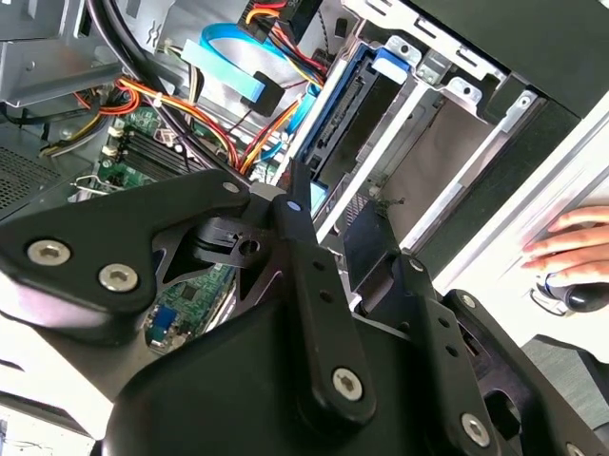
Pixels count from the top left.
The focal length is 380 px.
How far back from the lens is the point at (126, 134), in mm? 337 millimeters
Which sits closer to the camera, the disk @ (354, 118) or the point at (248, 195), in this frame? the point at (248, 195)
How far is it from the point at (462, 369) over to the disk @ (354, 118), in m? 0.142 meters
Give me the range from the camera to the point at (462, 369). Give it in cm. 8.1 centimeters
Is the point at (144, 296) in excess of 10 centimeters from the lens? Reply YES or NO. NO
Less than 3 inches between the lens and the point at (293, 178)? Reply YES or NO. NO
